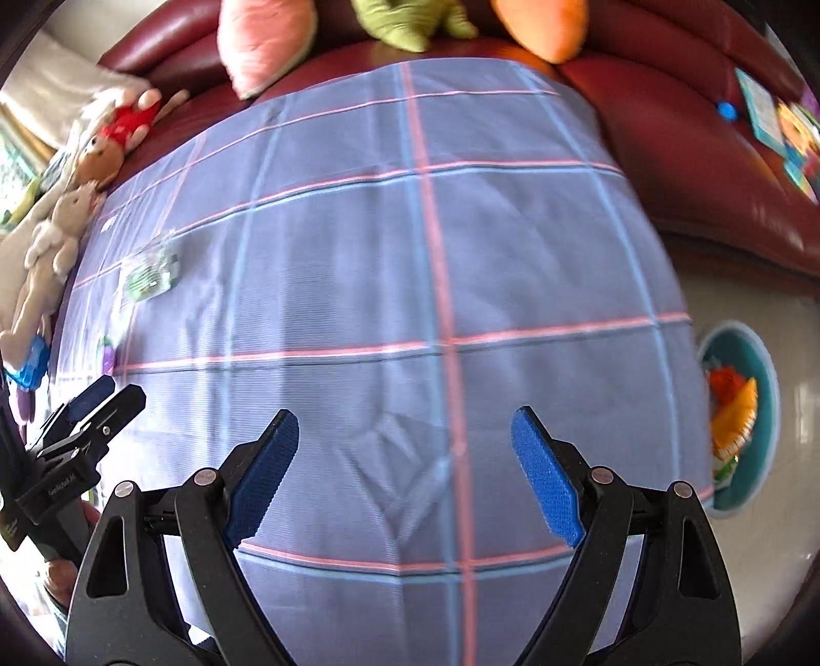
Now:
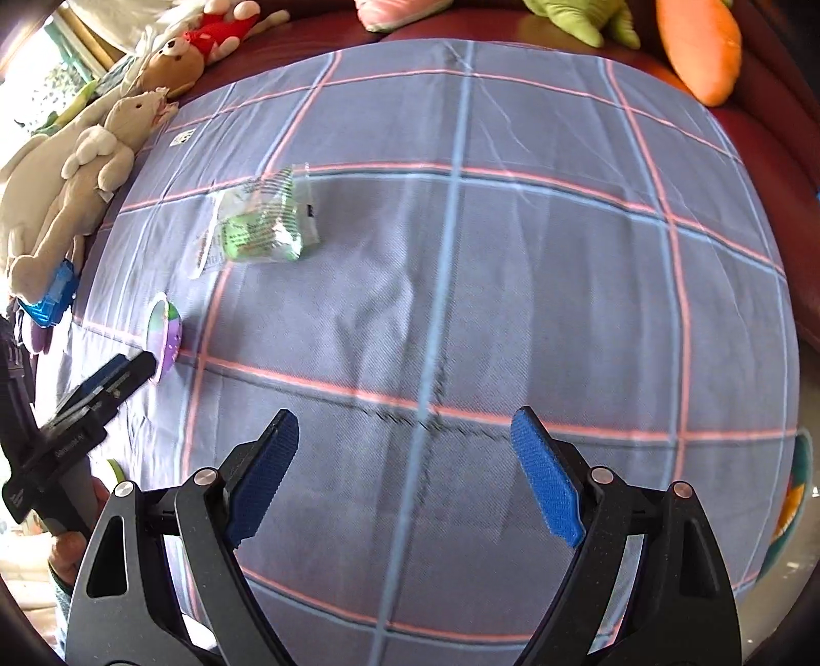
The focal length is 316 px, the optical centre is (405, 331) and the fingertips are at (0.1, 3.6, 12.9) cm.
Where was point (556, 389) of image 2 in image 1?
[305, 326]
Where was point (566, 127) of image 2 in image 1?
[340, 138]
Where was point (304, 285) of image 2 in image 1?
[172, 304]
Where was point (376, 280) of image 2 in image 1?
[204, 289]
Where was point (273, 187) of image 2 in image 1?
[157, 249]
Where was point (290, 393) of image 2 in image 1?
[167, 372]
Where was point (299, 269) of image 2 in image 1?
[170, 295]
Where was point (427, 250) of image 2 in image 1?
[231, 262]
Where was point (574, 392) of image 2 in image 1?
[320, 325]
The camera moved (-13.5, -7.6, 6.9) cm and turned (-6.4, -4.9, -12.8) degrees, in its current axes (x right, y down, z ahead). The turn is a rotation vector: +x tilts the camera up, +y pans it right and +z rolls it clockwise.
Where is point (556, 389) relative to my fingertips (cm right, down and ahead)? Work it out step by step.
In image 1: (305, 326)
Lens distortion: too large to triangulate
Depth ≈ 16.1 cm
Right of the camera ≈ 8.5 cm
Down from the camera ≈ 3.2 cm
From the fingertips = (right, down, depth) − fingertips = (8.5, 3.2, 16.1) − (0.1, 3.6, 12.9) = (8.4, -0.4, 3.2) cm
Between the fingers? no
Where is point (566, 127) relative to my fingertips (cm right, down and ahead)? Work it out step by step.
In image 1: (340, 138)
Lens distortion: too large to triangulate
Depth ≈ 20.5 cm
Right of the camera ≈ 13.9 cm
Down from the camera ≈ -17.6 cm
From the fingertips = (right, down, depth) − fingertips = (13.9, -17.6, 20.5) − (0.1, 3.6, 12.9) = (13.8, -21.2, 7.6) cm
Between the fingers? no
